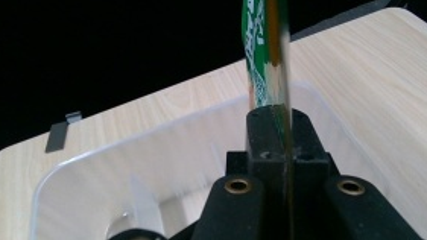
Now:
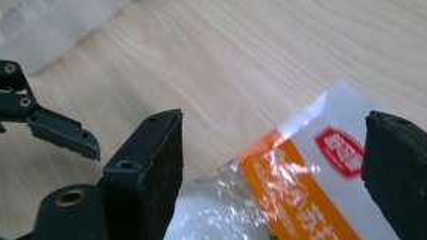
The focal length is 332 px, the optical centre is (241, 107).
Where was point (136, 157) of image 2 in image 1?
on the gripper
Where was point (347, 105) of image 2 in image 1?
out of view
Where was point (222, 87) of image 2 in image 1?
out of view
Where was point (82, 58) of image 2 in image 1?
out of view
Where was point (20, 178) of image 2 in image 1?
out of view
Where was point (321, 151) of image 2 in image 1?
out of view
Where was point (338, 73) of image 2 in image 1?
out of view
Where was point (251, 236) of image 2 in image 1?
out of view
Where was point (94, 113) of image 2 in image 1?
out of view
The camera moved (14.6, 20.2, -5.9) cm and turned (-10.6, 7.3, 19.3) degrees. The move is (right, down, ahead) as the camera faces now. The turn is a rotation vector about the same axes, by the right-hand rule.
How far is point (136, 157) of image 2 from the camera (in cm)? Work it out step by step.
In image 1: it moves with the camera, so can't triangulate
Depth by eye ≈ 7.3 cm
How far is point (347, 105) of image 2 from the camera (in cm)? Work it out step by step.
In image 1: out of view, so can't triangulate
Depth by eye ≈ 23.4 cm
